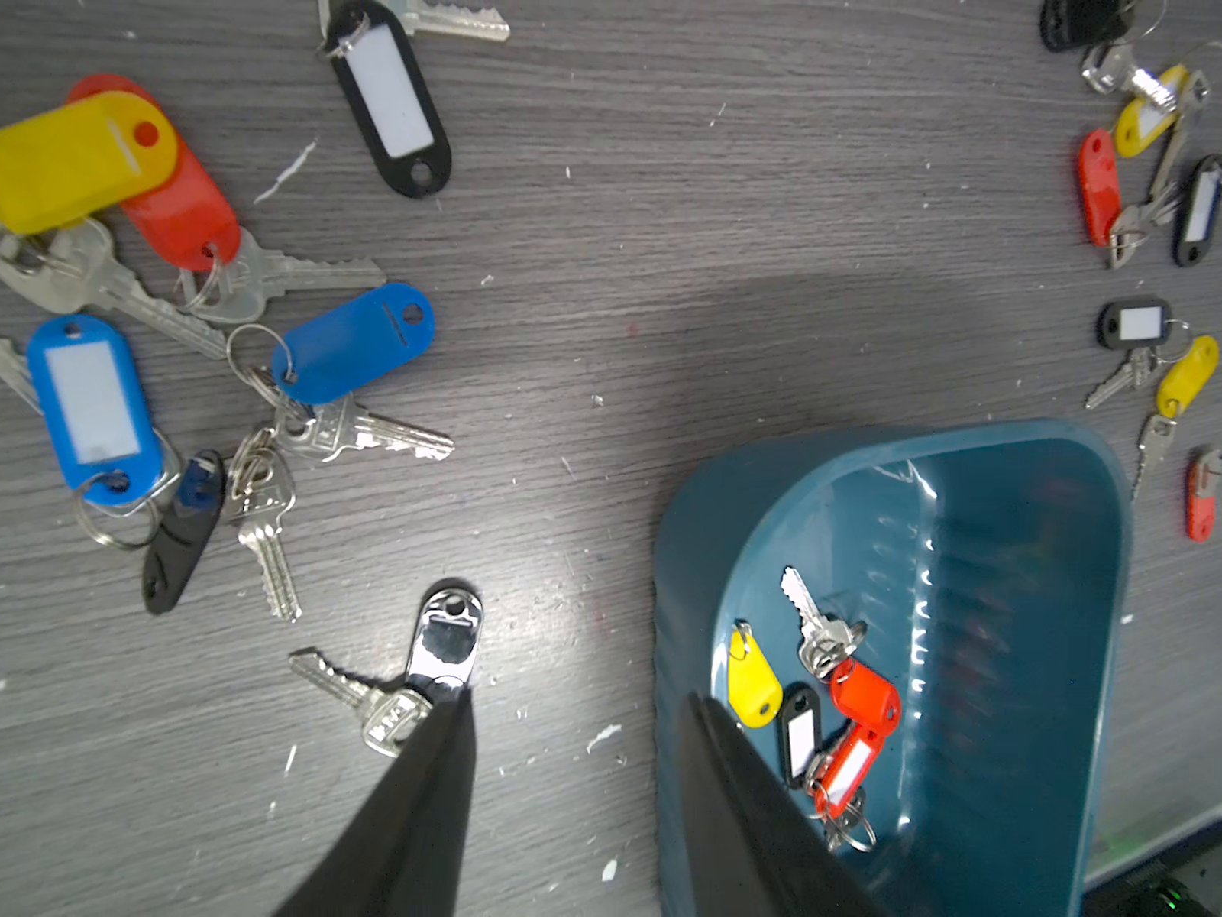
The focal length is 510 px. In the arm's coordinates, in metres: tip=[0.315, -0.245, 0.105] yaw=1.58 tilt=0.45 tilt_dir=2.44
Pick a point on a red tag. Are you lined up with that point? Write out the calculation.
Red tag: at (184, 218)
Spot straight below the gripper: (488, 562)
Offset right in the image ≈ -0.080 m
Offset up in the image ≈ 0.101 m
Image right, in the arm's axes = (cos(yaw), sin(yaw)) = (cos(1.58), sin(1.58)) = (-0.009, 1.000)
Image up, in the arm's axes = (-sin(yaw), cos(yaw)) = (-1.000, -0.009)
Move = offset right × image right + offset up × image up = -0.080 × (-0.009, 1.000) + 0.101 × (-1.000, -0.009) = (-0.100, -0.081) m
Goal = tip + move = (0.315, -0.245) + (-0.100, -0.081) = (0.215, -0.326) m
Length of the move = √((-0.100)² + (-0.081)²) = 0.129 m
Lined up (within 0.02 m)? 0.129 ≥ 0.02, so no
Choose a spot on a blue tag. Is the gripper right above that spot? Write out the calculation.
Blue tag: at (373, 335)
Spot straight below the gripper: (488, 562)
Offset right in the image ≈ -0.034 m
Offset up in the image ≈ 0.072 m
Image right, in the arm's axes = (cos(yaw), sin(yaw)) = (cos(1.58), sin(1.58)) = (-0.009, 1.000)
Image up, in the arm's axes = (-sin(yaw), cos(yaw)) = (-1.000, -0.009)
Move = offset right × image right + offset up × image up = -0.034 × (-0.009, 1.000) + 0.072 × (-1.000, -0.009) = (-0.072, -0.035) m
Goal = tip + move = (0.315, -0.245) + (-0.072, -0.035) = (0.243, -0.280) m
Length of the move = √((-0.072)² + (-0.035)²) = 0.080 m
Lined up (within 0.02 m)? 0.080 ≥ 0.02, so no
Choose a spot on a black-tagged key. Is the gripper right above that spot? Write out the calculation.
Black-tagged key: at (189, 523)
Spot straight below the gripper: (488, 562)
Offset right in the image ≈ -0.084 m
Offset up in the image ≈ 0.024 m
Image right, in the arm's axes = (cos(yaw), sin(yaw)) = (cos(1.58), sin(1.58)) = (-0.009, 1.000)
Image up, in the arm's axes = (-sin(yaw), cos(yaw)) = (-1.000, -0.009)
Move = offset right × image right + offset up × image up = -0.084 × (-0.009, 1.000) + 0.024 × (-1.000, -0.009) = (-0.023, -0.084) m
Goal = tip + move = (0.315, -0.245) + (-0.023, -0.084) = (0.292, -0.329) m
Length of the move = √((-0.023)² + (-0.084)²) = 0.087 m
Lined up (within 0.02 m)? 0.087 ≥ 0.02, so no
